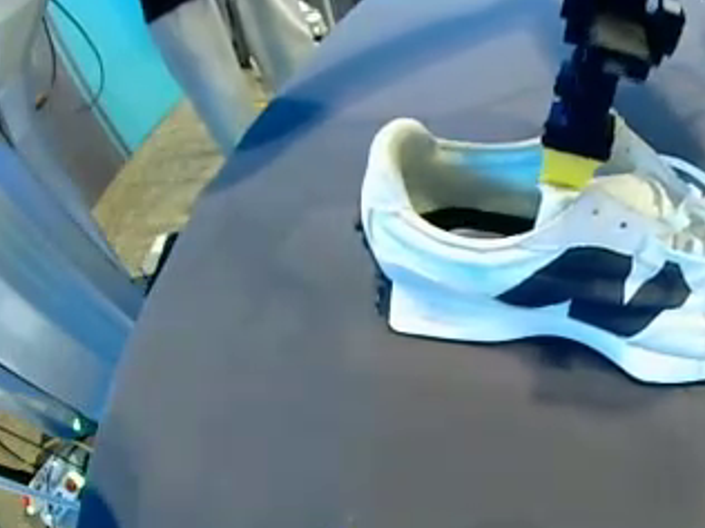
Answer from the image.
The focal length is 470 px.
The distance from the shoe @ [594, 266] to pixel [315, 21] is 94.9 inches.
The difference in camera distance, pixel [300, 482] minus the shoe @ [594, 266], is 2.2 inches.
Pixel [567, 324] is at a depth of 9.3 inches.
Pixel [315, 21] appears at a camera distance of 87.4 inches.
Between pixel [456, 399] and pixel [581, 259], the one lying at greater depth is pixel [456, 399].
